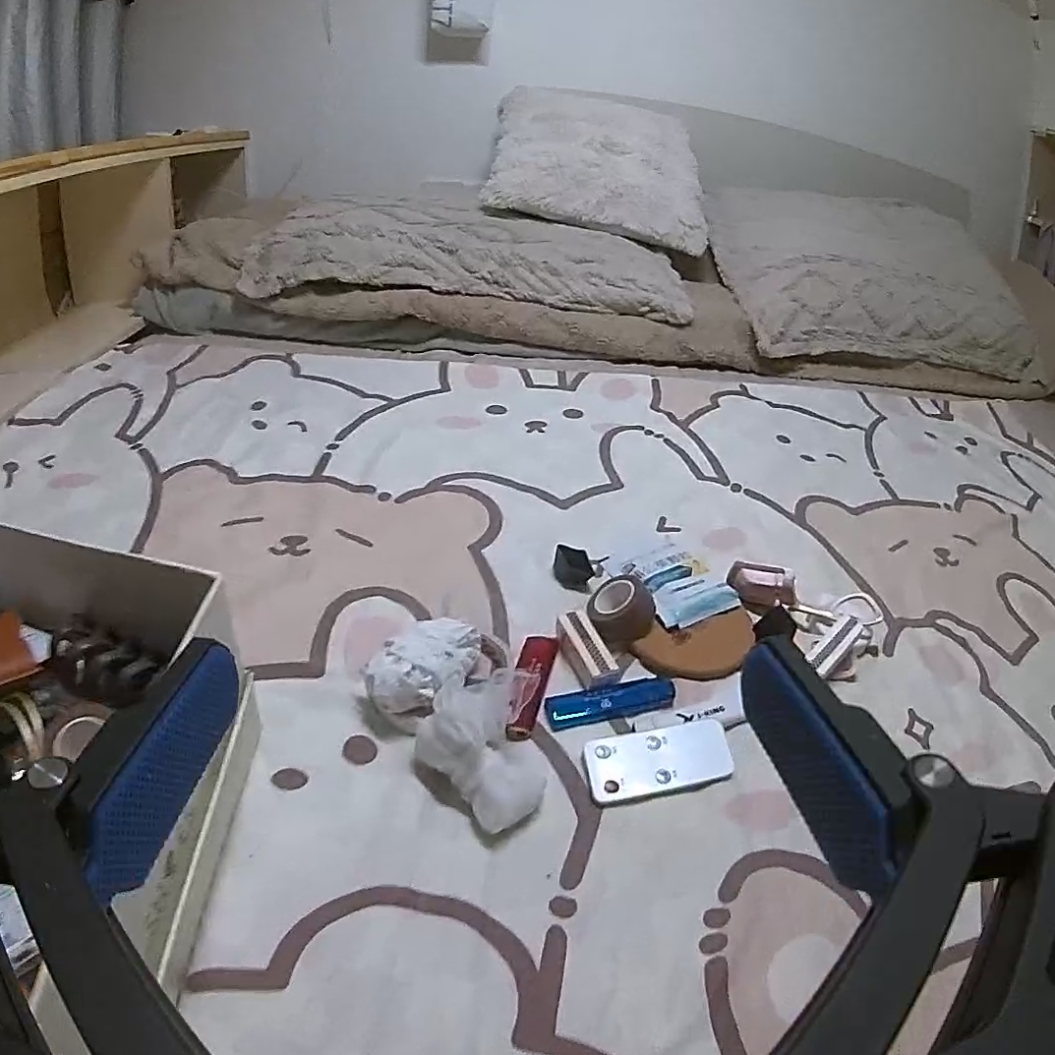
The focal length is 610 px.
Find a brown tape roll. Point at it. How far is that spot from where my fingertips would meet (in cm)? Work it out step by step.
Where the fingertips would meet: pixel (483, 628), depth: about 13.1 cm
Brown tape roll: pixel (624, 606), depth: about 37.9 cm
Forward = object depth - fingertip depth = 37.9 - 13.1 = 24.8 cm
Right of the fingertips: about 9.1 cm
Down from the fingertips: about 5.3 cm
Straight-line distance = sqrt(forward^2 + right^2 + down^2) = sqrt(24.8^2 + 9.1^2 + 5.3^2) = 26.9 cm
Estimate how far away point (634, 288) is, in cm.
84.3
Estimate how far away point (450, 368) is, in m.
0.77
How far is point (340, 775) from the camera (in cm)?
29.4
